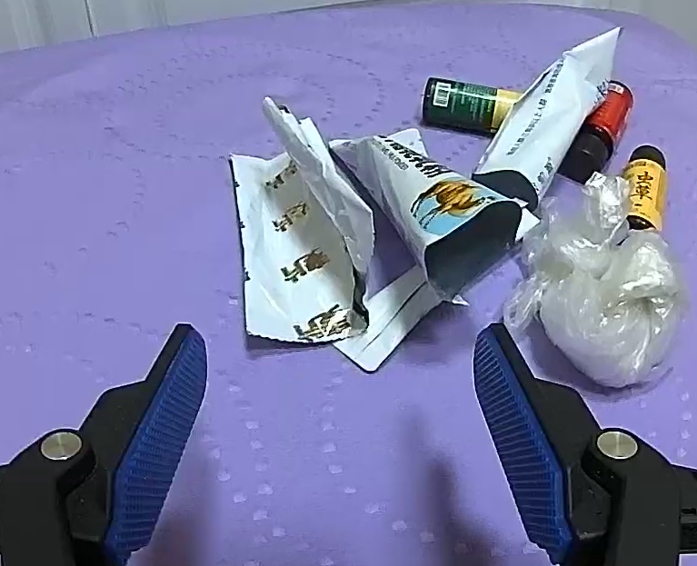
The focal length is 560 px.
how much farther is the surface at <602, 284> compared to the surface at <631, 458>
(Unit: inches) About 3.5 inches
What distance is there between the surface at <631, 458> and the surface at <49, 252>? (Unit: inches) About 8.9 inches
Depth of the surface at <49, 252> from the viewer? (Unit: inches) About 8.6 inches
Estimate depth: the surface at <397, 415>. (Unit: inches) About 6.6 inches
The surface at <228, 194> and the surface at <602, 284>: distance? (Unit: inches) About 6.3 inches
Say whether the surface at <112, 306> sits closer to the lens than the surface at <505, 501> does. No
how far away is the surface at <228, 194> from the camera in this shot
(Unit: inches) About 9.6 inches
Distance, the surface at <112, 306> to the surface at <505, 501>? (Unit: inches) About 6.0 inches
